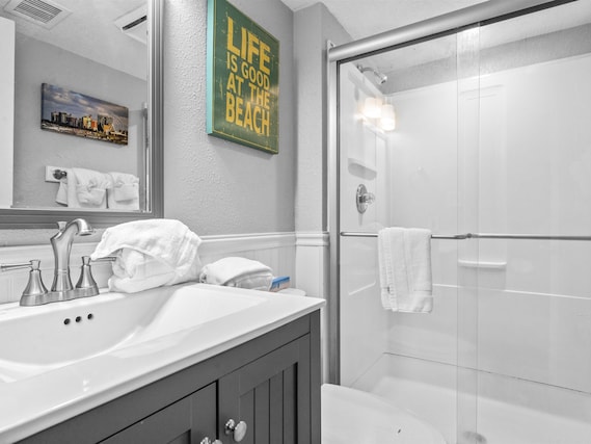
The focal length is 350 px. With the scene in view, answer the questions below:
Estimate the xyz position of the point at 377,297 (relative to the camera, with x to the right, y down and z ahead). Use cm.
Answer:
(39, 36, 167)

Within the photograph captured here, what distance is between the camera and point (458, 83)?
1485mm

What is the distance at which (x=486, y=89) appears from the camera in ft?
4.71

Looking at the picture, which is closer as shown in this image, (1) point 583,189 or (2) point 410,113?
(1) point 583,189

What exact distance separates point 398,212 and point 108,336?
1246 millimetres

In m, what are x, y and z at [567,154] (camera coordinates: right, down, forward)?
(1.02, -0.25, 1.31)

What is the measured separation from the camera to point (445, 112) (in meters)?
1.51

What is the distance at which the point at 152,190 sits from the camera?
1044 mm

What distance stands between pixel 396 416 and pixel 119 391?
117cm

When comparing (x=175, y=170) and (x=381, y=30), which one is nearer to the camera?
(x=175, y=170)

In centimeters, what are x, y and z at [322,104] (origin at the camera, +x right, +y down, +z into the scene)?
(14, -60, 178)

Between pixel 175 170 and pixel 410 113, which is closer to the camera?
pixel 175 170

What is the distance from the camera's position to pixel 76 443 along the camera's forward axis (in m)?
0.38

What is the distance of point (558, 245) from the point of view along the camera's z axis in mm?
1346

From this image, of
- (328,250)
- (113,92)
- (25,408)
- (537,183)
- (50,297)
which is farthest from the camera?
(328,250)

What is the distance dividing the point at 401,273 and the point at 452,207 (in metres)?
0.37

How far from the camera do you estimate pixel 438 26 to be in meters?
1.48

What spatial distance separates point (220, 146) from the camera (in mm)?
1337

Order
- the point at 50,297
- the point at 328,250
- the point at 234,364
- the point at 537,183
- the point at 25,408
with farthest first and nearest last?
the point at 328,250 → the point at 537,183 → the point at 50,297 → the point at 234,364 → the point at 25,408

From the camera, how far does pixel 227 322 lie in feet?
2.07

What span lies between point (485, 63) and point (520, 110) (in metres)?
0.24

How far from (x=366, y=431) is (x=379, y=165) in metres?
1.10

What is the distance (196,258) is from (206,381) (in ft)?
1.82
